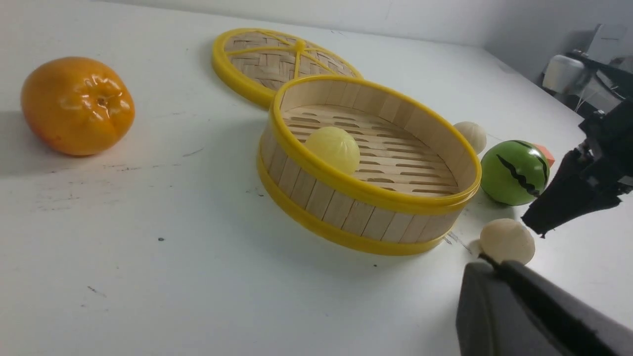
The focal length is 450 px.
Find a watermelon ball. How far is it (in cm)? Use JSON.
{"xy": [515, 168], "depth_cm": 48.8}
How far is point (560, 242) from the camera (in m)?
0.515
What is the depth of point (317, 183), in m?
0.372
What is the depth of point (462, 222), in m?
0.482
